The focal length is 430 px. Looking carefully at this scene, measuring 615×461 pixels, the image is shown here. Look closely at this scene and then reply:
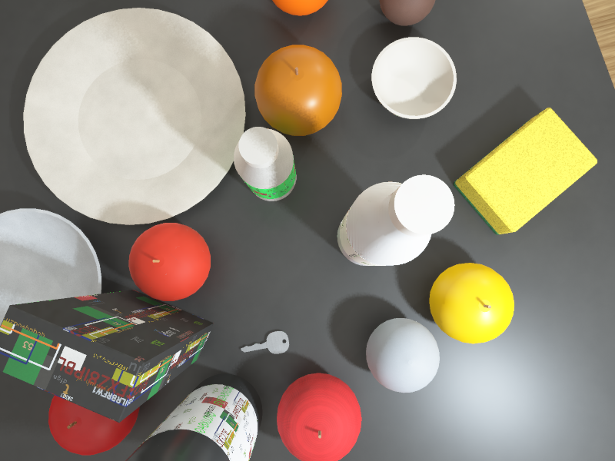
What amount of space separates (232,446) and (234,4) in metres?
0.429

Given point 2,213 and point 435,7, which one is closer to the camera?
point 2,213

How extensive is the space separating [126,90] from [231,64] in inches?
4.59

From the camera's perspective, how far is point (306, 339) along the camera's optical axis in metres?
0.438

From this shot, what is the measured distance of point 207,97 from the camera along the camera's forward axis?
0.453m

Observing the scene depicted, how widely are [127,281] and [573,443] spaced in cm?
47.4

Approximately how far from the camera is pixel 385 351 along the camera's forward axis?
379 millimetres

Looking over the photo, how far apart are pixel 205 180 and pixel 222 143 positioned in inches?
1.67

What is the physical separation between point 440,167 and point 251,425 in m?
0.308

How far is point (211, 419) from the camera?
31.2cm

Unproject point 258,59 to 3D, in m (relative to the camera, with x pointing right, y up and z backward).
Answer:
(-0.052, 0.183, -0.464)

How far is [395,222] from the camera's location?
226 millimetres

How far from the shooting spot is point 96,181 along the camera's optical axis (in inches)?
17.52

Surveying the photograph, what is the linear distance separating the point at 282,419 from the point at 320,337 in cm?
8.9

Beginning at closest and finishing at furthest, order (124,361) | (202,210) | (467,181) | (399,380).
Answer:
(124,361), (399,380), (467,181), (202,210)

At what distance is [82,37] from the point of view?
45.1 cm

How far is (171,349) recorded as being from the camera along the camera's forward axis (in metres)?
0.308

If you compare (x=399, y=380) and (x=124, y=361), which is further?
(x=399, y=380)

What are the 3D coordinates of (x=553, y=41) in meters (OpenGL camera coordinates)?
(0.262, 0.202, -0.462)

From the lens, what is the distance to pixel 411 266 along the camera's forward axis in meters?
0.444

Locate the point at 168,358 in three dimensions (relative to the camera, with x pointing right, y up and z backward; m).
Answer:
(-0.100, -0.092, -0.312)

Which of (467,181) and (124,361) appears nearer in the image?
(124,361)

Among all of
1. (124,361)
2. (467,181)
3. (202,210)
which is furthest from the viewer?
(202,210)
